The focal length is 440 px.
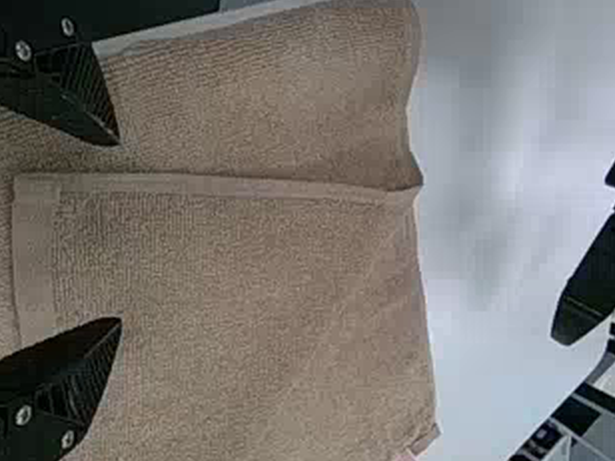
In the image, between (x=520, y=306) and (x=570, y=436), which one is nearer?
(x=520, y=306)

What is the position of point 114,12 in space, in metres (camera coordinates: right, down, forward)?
(-0.083, -0.094, 0.181)

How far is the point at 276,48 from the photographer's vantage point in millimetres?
230

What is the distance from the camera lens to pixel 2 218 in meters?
0.178

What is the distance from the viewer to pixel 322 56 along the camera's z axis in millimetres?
248

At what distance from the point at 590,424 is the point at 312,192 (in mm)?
2599

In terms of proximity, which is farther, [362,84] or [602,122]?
[602,122]

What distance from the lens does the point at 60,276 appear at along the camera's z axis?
198mm

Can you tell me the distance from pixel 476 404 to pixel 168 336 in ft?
1.306

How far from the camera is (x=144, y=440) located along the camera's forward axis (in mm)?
246

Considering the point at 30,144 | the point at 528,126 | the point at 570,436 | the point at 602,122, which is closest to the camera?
the point at 30,144

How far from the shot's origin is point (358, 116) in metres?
0.277

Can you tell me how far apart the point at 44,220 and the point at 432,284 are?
11.93 inches

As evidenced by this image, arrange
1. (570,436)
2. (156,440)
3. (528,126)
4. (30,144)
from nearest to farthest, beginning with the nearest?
(30,144)
(156,440)
(528,126)
(570,436)

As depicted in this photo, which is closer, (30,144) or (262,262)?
(30,144)

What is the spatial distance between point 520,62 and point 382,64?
164mm

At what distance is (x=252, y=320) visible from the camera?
27.2cm

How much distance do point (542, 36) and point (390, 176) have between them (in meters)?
0.201

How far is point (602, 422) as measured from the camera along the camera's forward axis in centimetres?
221.8

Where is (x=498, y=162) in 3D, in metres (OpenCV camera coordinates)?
(0.167, -0.060, 0.391)

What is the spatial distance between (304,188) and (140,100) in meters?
0.110

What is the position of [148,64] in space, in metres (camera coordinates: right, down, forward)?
(-0.073, -0.077, 0.195)

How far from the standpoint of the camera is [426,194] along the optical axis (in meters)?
0.345
